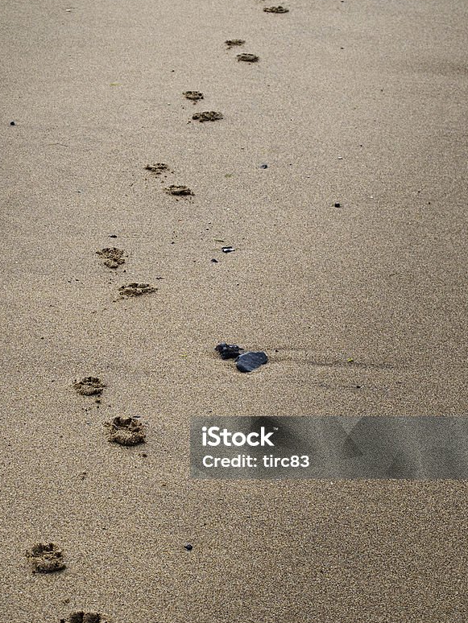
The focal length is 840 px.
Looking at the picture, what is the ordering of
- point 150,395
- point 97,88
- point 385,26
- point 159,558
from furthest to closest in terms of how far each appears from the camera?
point 385,26 > point 97,88 > point 150,395 > point 159,558

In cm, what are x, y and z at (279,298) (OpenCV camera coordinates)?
(18, -5, 331)

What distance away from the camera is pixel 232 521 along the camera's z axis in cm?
243

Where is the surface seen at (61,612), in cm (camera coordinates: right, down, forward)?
(-45, 78, 215)

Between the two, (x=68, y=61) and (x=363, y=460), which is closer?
(x=363, y=460)

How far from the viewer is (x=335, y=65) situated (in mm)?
5222

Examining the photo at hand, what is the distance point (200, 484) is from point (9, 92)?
9.98 feet

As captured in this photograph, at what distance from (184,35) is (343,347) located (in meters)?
3.15

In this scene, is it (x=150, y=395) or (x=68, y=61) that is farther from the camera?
(x=68, y=61)

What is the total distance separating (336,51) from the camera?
212 inches

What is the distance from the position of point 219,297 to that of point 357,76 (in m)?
2.43

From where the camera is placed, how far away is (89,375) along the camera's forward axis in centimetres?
290

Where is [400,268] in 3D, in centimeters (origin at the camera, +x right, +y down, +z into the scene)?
(70, -18, 353)

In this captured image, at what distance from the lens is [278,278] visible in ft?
11.3

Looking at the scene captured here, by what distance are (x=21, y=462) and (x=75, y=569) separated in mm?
443

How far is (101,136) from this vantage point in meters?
4.36

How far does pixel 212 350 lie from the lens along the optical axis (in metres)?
3.03

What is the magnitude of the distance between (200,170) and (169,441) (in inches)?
73.0

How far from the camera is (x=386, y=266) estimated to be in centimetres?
354

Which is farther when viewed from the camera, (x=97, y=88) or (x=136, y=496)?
(x=97, y=88)

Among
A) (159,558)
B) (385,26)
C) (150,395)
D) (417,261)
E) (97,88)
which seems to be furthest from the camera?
(385,26)

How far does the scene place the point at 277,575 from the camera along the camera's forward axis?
228 centimetres

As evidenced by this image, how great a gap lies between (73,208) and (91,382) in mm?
1191
